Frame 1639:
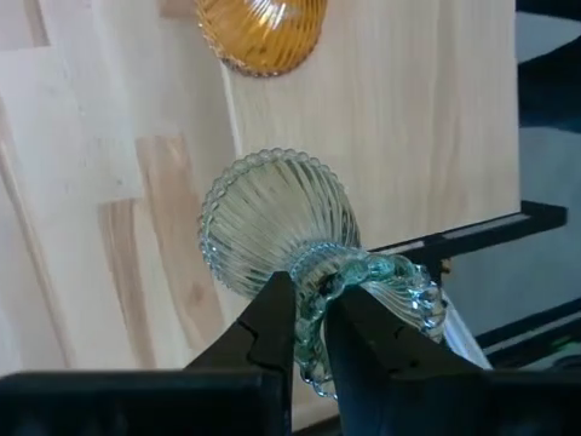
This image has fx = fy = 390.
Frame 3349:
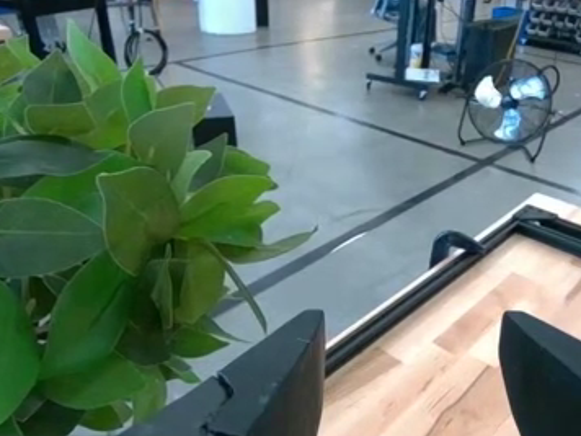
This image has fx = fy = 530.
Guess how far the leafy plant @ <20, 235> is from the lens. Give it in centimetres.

Relative to the camera, the leafy plant @ <20, 235> sits at a depth of 15.0 cm.

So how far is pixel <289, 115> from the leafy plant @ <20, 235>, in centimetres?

Going straight from pixel <289, 115> to the leafy plant @ <20, 235> covers 368.6 cm.

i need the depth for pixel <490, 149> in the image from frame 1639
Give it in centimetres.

Pixel <490, 149> in the image from frame 1639 is at a depth of 26.6 cm.

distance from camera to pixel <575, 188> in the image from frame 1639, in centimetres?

From the lens, pixel <575, 188> in the image from frame 1639 is about 169.6 cm away.

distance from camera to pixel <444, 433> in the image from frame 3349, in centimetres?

The camera is separated from pixel <444, 433> in the image from frame 3349 by 50.1 cm.

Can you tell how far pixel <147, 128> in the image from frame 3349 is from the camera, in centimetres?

The camera depth at pixel <147, 128> in the image from frame 3349 is 19.0 cm.

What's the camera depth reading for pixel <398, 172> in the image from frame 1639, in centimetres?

The picture puts pixel <398, 172> in the image from frame 1639 at a depth of 24.7 cm.

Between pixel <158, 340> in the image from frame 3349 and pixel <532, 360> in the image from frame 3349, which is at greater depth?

Of pixel <158, 340> in the image from frame 3349 and pixel <532, 360> in the image from frame 3349, the one with the larger depth is pixel <158, 340> in the image from frame 3349.

